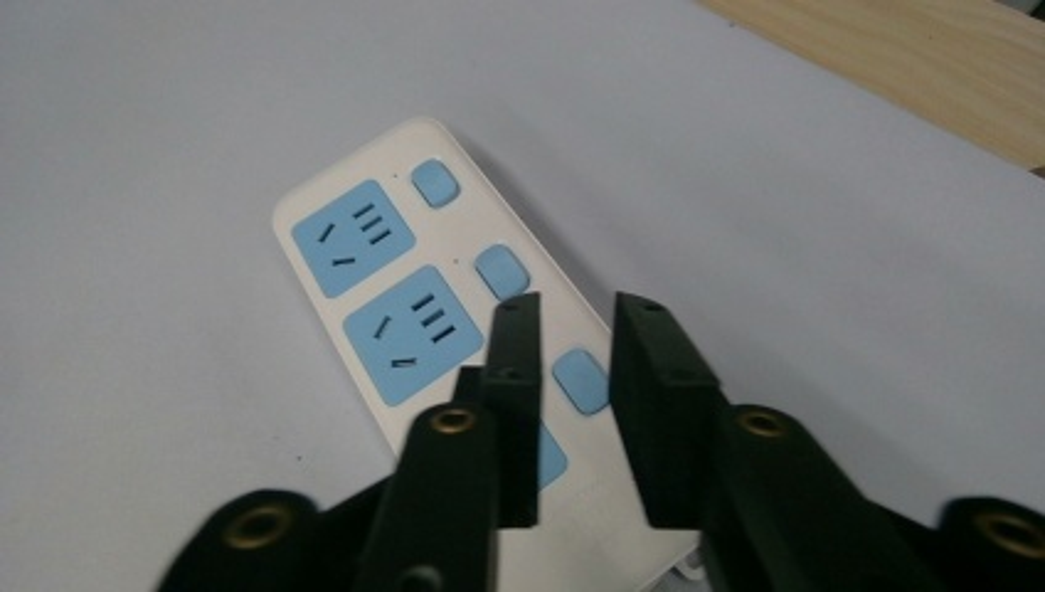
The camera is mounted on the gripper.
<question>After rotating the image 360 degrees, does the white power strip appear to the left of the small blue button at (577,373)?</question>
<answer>yes</answer>
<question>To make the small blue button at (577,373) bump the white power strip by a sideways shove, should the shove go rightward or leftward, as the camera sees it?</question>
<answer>leftward</answer>
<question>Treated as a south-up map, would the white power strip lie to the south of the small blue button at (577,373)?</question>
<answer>yes</answer>
